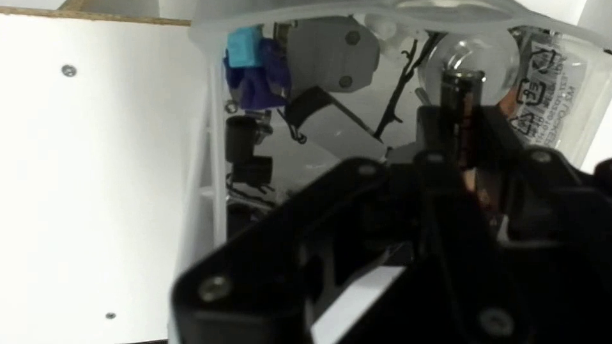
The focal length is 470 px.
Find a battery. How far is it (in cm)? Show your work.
Location: (461, 80)
Edge pixels: (441, 116), (475, 120)
Size in pixels = √((475 − 441)² + (120 − 116)²) = 34 px
Real size ≈ 1.2 cm
Depth = focal length × real size / size in pixels = 470 × 1.2 / 34 = 16.6 cm
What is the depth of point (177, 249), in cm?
35.2
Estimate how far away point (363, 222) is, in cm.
11.7
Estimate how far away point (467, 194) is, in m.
0.102
